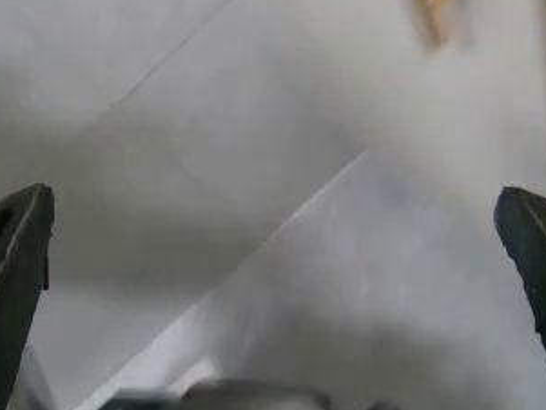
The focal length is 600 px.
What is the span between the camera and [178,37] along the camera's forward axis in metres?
0.67

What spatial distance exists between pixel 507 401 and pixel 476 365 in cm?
5.5

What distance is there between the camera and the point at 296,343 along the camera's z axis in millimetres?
897

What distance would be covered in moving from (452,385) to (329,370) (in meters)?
0.17

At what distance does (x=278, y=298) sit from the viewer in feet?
3.10

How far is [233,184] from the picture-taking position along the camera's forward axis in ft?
2.90

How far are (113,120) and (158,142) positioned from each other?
0.07 meters

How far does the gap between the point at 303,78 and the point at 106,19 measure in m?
0.31

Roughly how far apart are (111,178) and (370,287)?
1.321 ft

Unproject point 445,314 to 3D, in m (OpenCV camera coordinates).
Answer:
(0.230, 0.148, 0.812)

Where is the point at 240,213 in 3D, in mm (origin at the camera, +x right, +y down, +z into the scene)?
(-53, 13, 931)

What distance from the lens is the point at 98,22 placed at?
0.60 meters

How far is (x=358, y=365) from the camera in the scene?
839mm

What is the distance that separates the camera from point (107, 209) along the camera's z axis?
0.79 metres

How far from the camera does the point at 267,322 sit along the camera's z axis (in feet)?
3.08

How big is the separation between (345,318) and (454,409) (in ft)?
0.64

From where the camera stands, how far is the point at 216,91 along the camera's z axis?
76.4 cm

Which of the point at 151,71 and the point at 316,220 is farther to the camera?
the point at 316,220

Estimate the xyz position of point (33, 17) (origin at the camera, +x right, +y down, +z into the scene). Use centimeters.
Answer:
(-23.5, -18.4, 57.1)

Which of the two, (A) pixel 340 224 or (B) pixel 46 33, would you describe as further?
(A) pixel 340 224

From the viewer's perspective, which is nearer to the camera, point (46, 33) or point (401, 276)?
point (46, 33)
